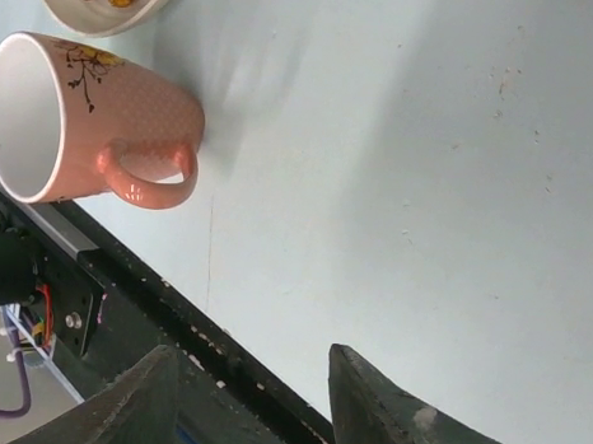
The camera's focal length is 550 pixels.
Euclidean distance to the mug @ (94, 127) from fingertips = 16 centimeters
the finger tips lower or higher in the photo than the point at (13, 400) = higher
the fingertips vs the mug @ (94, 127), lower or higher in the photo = lower
